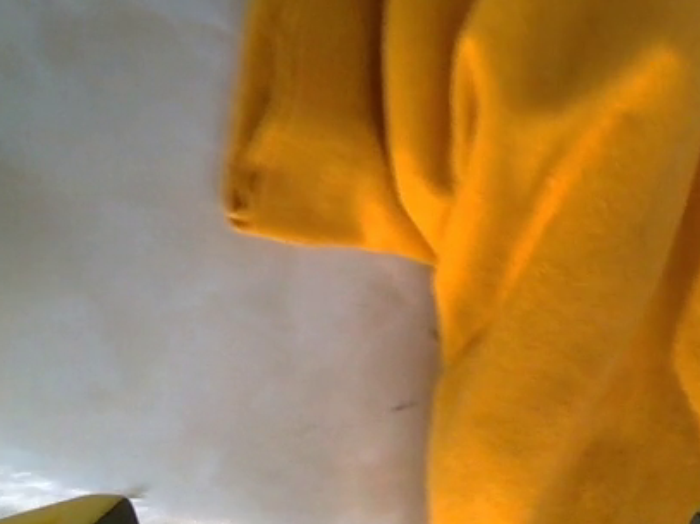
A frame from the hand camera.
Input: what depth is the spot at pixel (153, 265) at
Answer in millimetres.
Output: About 141 mm
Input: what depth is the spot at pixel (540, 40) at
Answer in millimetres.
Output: About 128 mm
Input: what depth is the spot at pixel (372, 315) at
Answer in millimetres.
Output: About 165 mm
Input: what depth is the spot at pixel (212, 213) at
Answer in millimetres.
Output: About 144 mm
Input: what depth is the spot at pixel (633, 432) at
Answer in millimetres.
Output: About 148 mm
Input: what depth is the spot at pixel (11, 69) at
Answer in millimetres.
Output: About 124 mm
